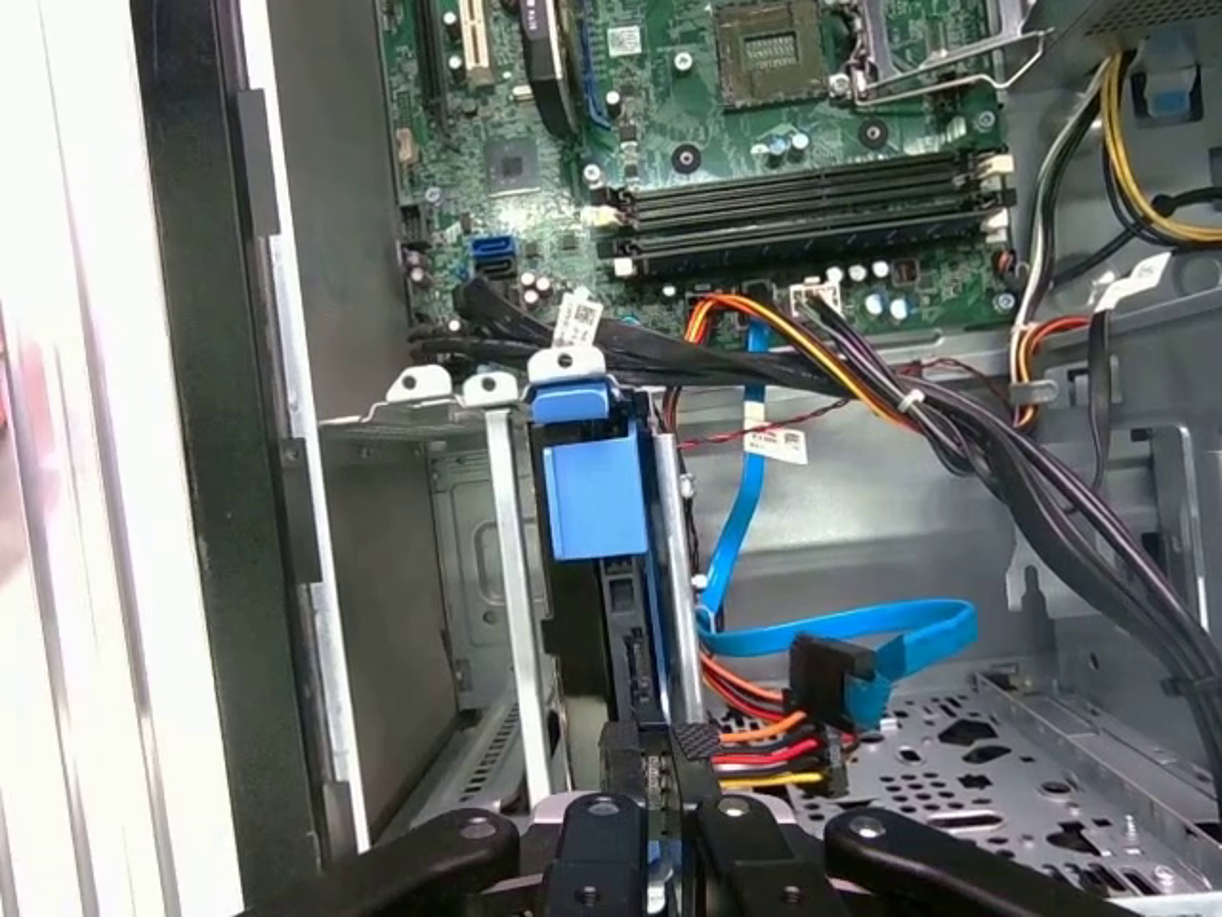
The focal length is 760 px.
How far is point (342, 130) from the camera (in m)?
0.253
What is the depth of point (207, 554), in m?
0.159
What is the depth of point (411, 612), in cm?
27.8
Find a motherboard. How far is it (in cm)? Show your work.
Pixel: (634, 153)
Edge pixels: (398, 167), (1011, 167)
Apparent size = 1011 - 398 = 613 px
Actual size: about 23.9 cm
Depth = focal length * actual size / apparent size = 760 * 23.9 / 613 = 29.6 cm
